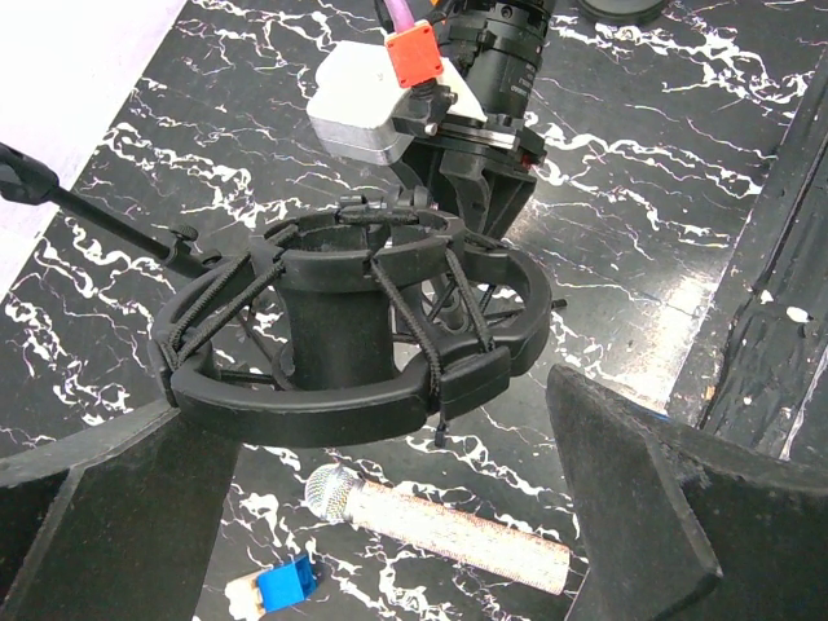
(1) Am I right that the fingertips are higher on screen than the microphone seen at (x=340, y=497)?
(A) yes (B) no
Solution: A
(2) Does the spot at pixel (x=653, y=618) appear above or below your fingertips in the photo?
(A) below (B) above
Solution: A
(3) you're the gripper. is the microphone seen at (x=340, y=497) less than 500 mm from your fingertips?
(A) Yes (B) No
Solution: A
